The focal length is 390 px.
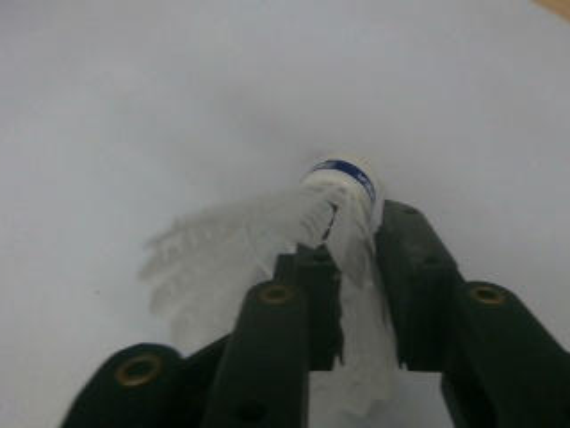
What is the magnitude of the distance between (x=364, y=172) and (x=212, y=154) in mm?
63

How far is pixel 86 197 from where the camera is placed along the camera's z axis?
0.147 m

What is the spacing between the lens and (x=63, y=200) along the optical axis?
0.480 feet

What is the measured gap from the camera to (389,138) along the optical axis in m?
0.164

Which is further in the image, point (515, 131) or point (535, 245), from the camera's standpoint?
point (515, 131)

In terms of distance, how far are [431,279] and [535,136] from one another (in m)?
0.140

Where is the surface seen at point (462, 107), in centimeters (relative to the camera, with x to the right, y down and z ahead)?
(8.2, -4.9, 17.2)

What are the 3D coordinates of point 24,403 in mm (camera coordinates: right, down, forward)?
(-77, 56, 122)

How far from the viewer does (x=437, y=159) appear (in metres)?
0.161

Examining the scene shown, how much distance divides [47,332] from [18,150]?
70 mm

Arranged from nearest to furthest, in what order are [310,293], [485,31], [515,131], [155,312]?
[310,293] < [155,312] < [515,131] < [485,31]

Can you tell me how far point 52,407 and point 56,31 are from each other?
14.9 cm

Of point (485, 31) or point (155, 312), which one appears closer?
point (155, 312)

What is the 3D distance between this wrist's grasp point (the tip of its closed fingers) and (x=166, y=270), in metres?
0.060

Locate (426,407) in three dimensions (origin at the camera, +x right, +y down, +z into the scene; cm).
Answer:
(4.6, 6.2, 12.1)

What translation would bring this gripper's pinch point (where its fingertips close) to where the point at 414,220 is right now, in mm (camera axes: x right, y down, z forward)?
(12, -5, -21)

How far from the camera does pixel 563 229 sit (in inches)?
6.01

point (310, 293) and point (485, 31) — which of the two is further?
point (485, 31)

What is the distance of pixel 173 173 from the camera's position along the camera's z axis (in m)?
0.153

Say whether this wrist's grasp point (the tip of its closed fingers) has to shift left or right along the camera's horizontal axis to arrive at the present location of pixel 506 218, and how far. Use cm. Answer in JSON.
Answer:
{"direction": "right", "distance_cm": 7.3}

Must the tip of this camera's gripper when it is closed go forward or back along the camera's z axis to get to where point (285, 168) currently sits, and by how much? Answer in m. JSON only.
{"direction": "forward", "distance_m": 0.045}

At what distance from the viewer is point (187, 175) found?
153mm

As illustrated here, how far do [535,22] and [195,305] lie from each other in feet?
0.725

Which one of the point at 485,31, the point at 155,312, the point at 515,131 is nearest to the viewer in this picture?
the point at 155,312

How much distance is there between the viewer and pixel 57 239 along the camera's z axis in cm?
14.1

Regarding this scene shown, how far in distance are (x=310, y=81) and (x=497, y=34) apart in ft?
0.346

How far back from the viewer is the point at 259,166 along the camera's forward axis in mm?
156
